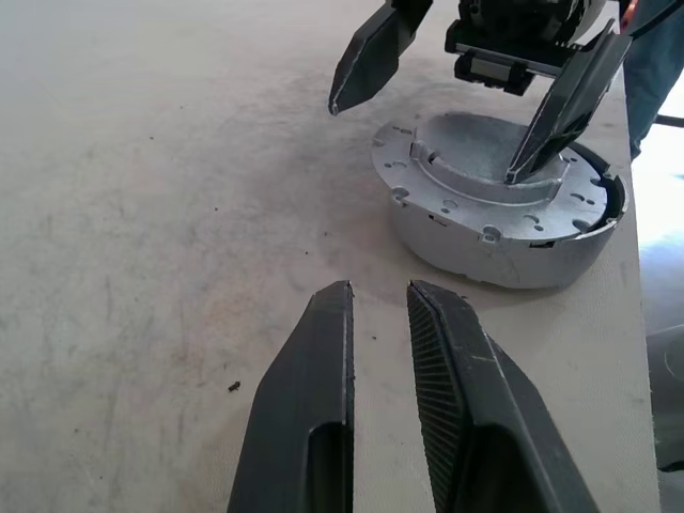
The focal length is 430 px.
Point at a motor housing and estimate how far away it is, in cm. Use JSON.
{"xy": [470, 251], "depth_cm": 15.6}
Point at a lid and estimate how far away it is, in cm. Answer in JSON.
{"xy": [502, 197], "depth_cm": 15.9}
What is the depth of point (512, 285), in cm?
16.1
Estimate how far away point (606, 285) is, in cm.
16.9
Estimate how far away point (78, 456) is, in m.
0.112
